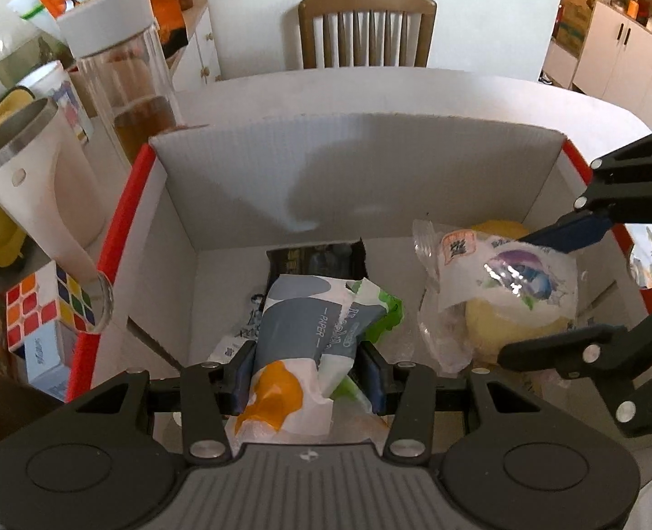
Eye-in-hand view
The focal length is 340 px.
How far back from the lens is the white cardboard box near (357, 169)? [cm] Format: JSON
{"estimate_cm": 20.7}
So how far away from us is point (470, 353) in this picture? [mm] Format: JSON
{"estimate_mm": 139}
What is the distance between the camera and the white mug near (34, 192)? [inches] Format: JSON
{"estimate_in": 6.5}
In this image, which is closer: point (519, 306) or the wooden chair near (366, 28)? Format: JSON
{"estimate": "point (519, 306)"}
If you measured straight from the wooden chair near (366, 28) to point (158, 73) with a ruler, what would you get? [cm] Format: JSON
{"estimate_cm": 91.8}
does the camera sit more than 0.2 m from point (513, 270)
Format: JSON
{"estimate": false}
